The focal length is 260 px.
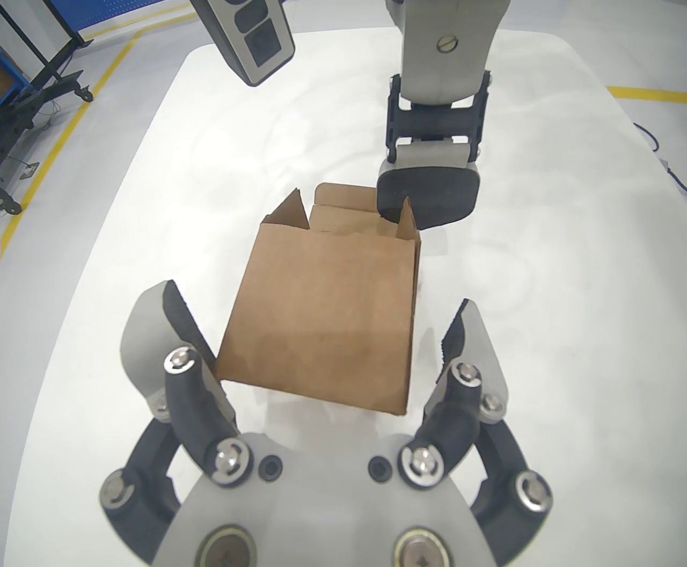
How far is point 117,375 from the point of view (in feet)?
0.629

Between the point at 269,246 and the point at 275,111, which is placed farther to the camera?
the point at 275,111

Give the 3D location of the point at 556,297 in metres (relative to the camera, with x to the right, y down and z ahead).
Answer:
(0.173, 0.007, 0.187)

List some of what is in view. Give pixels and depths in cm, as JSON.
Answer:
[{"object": "carton", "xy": [327, 311], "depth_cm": 10.4}]

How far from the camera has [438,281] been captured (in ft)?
0.657

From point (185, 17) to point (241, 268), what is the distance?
3197 millimetres

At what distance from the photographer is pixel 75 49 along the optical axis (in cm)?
214.9

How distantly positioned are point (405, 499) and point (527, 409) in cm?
15.9

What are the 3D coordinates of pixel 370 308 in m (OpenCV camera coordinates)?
(0.017, 0.008, 0.104)

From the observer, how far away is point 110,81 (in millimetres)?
1725

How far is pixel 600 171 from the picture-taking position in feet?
0.760

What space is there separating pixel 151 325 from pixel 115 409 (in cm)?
16.6

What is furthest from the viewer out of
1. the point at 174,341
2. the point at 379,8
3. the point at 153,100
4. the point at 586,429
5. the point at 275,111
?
the point at 379,8

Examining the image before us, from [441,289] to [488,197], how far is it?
0.350ft

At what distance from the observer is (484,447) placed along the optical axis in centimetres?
7.4

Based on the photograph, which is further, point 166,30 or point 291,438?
point 166,30

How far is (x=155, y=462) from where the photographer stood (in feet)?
0.223

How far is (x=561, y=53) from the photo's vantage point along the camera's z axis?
31.9 centimetres
